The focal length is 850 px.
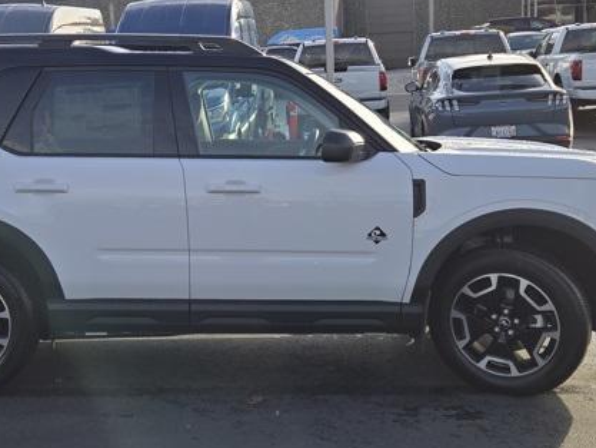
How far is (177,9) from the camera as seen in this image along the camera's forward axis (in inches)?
526

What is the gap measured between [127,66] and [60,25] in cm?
1045

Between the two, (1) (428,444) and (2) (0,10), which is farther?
(2) (0,10)

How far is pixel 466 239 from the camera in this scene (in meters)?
4.55

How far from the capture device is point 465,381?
15.8 ft

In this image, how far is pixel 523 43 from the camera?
25.9m

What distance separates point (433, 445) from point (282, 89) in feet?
6.50

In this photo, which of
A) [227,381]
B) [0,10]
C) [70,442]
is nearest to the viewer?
[70,442]

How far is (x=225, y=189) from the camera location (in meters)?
4.46

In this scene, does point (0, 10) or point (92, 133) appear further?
point (0, 10)

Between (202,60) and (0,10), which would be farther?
(0,10)

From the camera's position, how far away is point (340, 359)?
534cm

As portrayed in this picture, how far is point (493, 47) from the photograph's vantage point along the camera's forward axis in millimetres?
18070

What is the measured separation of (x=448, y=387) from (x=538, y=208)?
1127mm

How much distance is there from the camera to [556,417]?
4.49 meters

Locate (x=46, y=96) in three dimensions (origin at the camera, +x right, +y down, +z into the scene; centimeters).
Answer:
(-139, -70, 460)

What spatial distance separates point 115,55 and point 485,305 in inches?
95.8

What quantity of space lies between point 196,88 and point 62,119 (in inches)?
29.9

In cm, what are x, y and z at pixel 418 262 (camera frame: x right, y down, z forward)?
(63, 20, 456)

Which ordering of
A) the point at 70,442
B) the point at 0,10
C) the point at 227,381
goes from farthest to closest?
the point at 0,10, the point at 227,381, the point at 70,442

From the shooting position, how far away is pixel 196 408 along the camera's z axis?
459 cm

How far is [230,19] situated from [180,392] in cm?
963

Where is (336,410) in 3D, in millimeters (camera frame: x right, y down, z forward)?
(199, 975, 4570)
